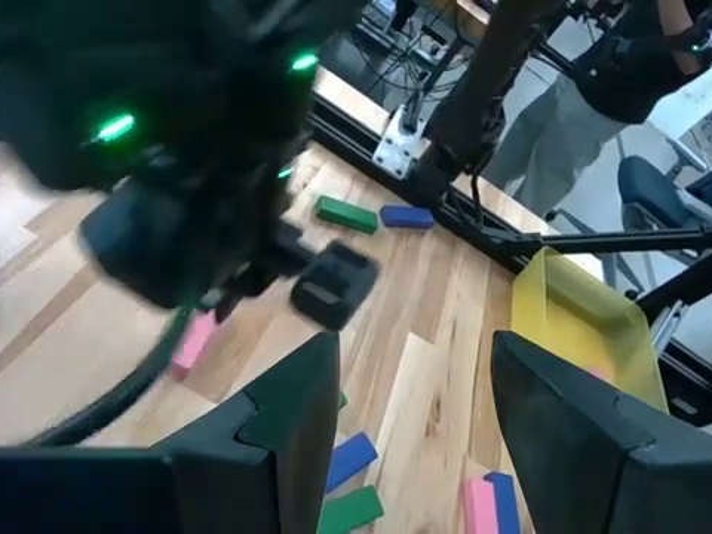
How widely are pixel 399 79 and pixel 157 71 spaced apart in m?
2.547

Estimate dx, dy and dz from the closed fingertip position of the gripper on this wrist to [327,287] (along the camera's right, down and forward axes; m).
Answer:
(-0.031, -0.009, 0.162)

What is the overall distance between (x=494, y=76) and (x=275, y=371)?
0.469m

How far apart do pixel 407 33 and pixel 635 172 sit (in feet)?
4.689

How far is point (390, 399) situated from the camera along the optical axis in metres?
0.452

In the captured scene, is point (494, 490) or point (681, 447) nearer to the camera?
point (681, 447)

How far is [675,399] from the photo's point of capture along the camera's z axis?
0.719 meters

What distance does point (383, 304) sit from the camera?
0.519 m

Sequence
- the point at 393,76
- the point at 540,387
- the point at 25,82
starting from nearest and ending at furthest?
the point at 540,387 < the point at 25,82 < the point at 393,76

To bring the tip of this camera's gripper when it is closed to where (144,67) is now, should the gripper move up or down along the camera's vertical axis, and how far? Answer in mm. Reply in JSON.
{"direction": "up", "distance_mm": 83}

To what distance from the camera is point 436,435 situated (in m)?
0.451

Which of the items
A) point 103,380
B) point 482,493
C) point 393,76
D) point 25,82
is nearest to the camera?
point 25,82

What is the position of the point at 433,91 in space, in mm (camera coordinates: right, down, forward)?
(429, -962, 2620)

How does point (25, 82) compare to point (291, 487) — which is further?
point (25, 82)

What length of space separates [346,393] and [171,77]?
1.078 feet

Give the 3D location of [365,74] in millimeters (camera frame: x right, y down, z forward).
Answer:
(50, -947, 2374)

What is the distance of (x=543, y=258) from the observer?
611 millimetres

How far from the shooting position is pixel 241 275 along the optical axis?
0.270 metres

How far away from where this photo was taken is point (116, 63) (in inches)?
5.82

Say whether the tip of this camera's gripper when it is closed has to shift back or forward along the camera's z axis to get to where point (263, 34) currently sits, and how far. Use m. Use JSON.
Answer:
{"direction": "forward", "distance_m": 0.059}

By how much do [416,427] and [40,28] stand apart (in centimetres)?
40.4

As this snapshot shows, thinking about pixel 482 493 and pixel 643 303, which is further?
pixel 643 303

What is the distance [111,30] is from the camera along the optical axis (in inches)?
5.76

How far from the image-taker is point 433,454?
1.435ft

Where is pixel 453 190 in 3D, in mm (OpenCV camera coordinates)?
(140, -109, 684)

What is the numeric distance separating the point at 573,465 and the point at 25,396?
355mm

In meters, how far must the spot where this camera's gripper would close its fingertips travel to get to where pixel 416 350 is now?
0.402
